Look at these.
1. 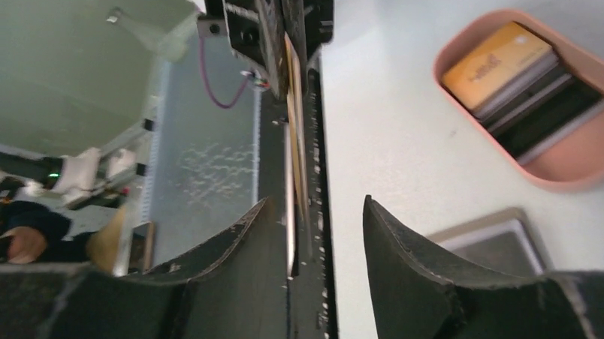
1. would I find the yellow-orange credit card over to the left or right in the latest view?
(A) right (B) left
(A)
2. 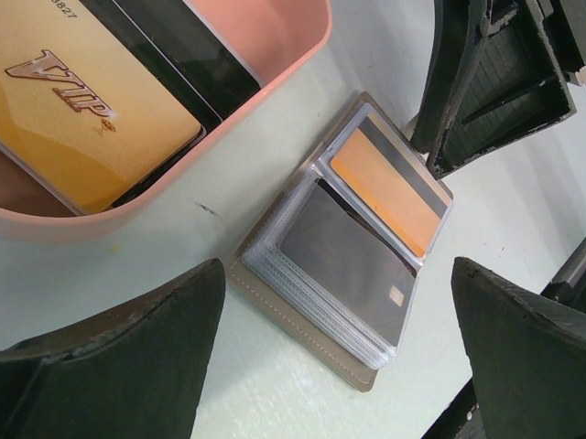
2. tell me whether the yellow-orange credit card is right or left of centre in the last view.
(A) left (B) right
(A)
